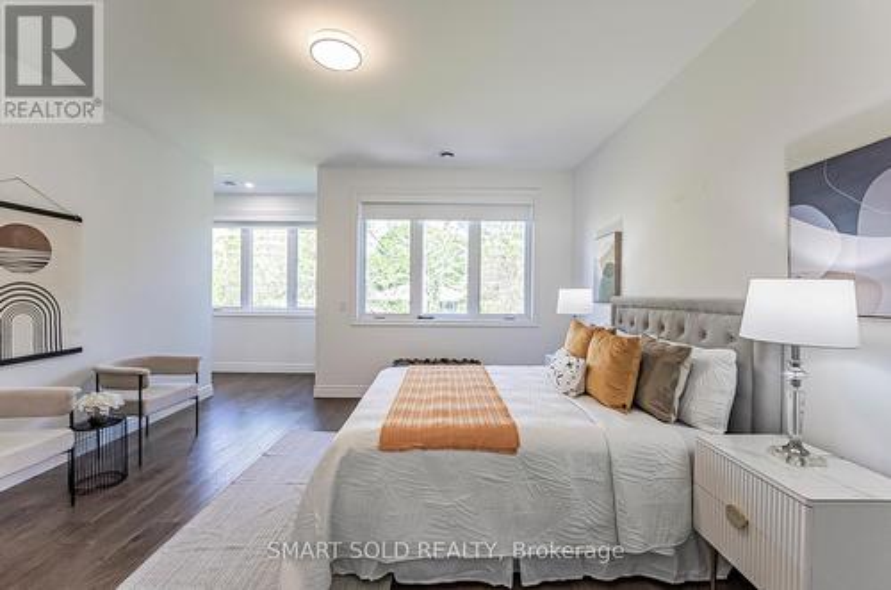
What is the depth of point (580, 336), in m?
2.865
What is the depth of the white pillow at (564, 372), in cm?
247.3
